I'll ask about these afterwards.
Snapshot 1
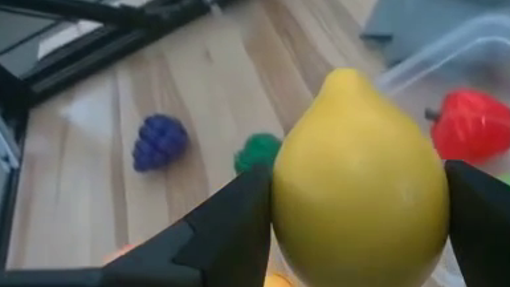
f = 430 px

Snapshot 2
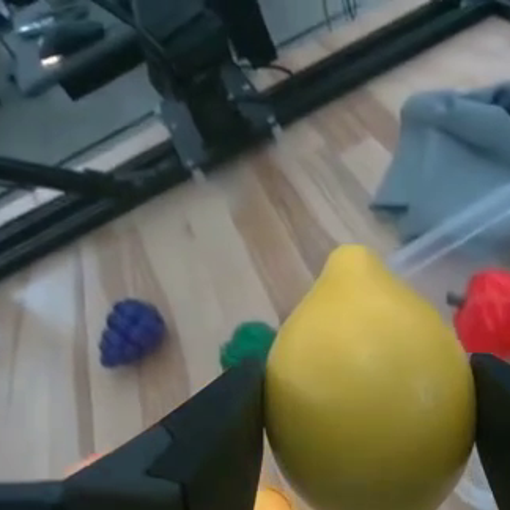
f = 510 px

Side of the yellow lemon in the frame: right.
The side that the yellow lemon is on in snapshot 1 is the right.
